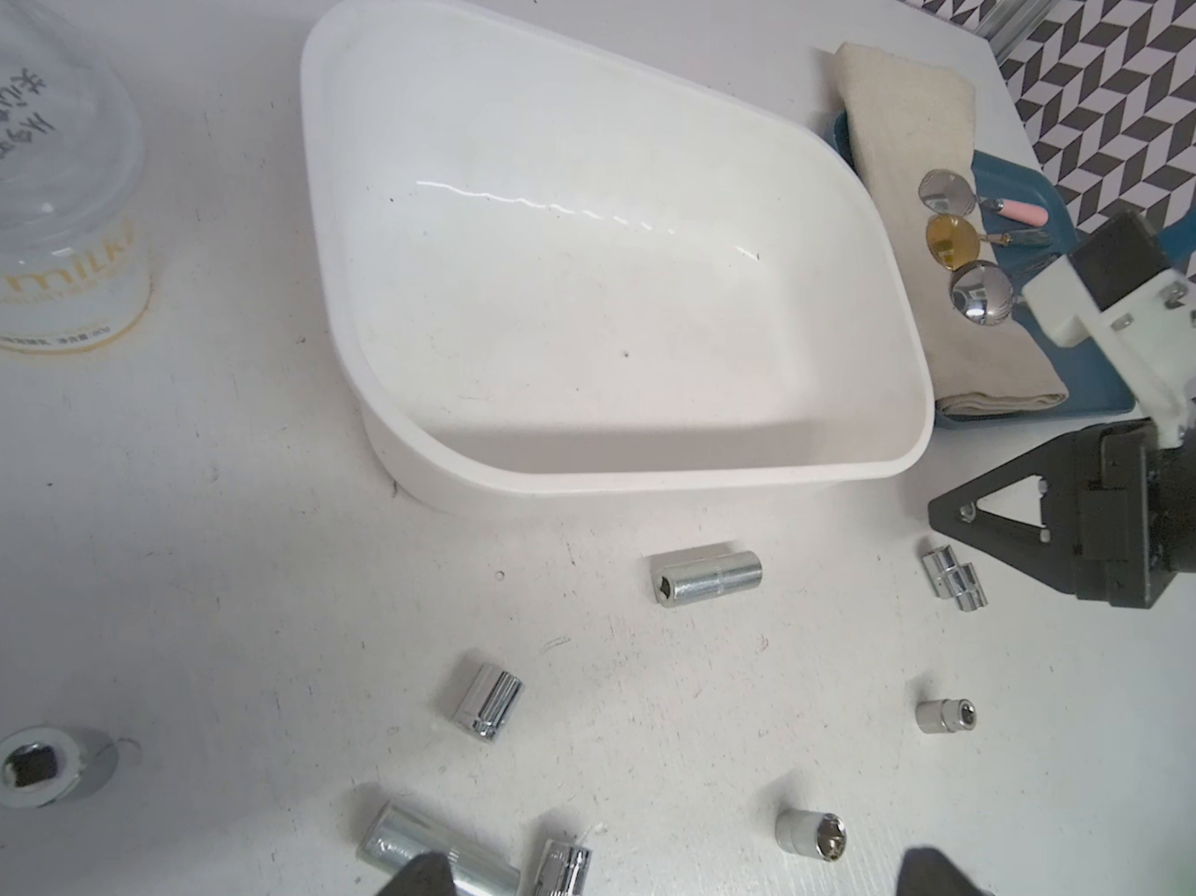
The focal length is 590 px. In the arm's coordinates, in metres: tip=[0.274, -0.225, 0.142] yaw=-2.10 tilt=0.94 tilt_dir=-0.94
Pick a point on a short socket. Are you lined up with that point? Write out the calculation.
Short socket: pixel (952, 714)
Where the gripper would land if it went straight down: (458, 804)
Gap right in the image ≈ 0.229 m
Gap up in the image ≈ 0.032 m
Image right, in the arm's axes = (cos(yaw), sin(yaw)) = (cos(-2.10), sin(-2.10)) = (-0.505, -0.863)
Image up, in the arm's axes = (-sin(yaw), cos(yaw)) = (0.863, -0.505)
Move = gap right · image right + gap up · image up = 0.229 · (-0.505, -0.863) + 0.032 · (0.863, -0.505) = (-0.088, -0.214) m
New position = tip + move = (0.274, -0.225) + (-0.088, -0.214) = (0.186, -0.439) m
Length of the move = √((-0.088)² + (-0.214)²) = 0.231 m
Lined up (within 0.02 m)? 0.231 ≥ 0.02, so no
